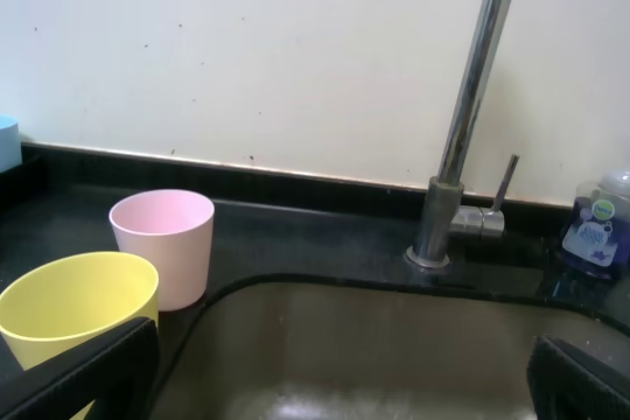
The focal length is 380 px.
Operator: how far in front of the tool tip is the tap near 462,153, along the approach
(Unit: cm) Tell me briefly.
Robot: 31.2 cm.
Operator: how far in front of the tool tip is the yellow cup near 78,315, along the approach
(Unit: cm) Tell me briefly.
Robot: 9.3 cm.
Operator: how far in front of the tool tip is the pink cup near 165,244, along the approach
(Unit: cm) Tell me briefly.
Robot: 14.7 cm.
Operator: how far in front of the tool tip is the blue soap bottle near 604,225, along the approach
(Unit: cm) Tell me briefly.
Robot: 30.4 cm.
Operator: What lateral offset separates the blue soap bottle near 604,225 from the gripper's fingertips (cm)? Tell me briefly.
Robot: Looks like 27.8 cm to the right.
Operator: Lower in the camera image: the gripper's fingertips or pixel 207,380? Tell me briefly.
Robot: In the camera image, pixel 207,380 appears lower than the gripper's fingertips.
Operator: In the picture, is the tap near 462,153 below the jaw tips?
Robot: No.
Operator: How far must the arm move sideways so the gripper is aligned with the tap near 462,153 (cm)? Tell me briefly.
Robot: Looks like 10.4 cm to the right.
